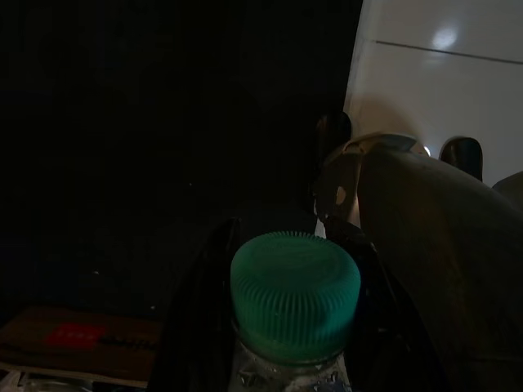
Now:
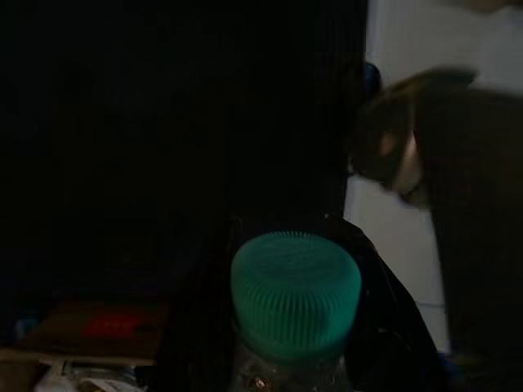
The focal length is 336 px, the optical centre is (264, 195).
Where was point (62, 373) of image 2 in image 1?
[18, 384]
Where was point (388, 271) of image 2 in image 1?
on the gripper
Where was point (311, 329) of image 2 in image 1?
on the gripper
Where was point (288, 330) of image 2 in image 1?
on the gripper
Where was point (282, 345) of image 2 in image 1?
on the gripper
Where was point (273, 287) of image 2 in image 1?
on the gripper
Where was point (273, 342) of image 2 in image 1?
on the gripper
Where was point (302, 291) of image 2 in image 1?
on the gripper
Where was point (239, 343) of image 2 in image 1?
on the gripper
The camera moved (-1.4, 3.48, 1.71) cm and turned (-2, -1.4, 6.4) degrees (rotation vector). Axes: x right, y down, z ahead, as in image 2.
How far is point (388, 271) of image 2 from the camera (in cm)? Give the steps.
In image 1: it moves with the camera, so can't triangulate
Depth ≈ 7.5 cm
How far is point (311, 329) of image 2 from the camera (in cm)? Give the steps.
In image 1: it moves with the camera, so can't triangulate
Depth ≈ 6.2 cm
